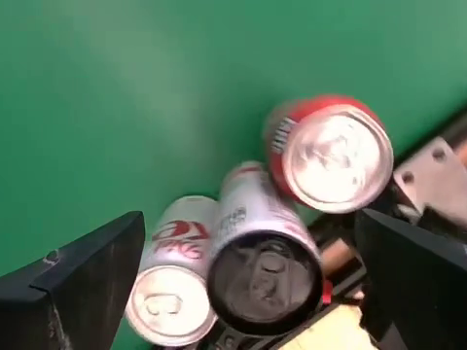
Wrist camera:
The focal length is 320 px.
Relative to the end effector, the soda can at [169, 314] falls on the left.
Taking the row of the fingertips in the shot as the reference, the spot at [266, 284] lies below it.
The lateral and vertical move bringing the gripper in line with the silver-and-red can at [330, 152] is 4.3 cm to the right and 0.8 cm up.
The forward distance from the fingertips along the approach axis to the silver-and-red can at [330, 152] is 6.6 cm.
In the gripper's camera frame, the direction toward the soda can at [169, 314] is down.
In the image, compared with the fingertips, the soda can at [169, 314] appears lower.
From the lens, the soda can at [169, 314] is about 19.4 cm away.
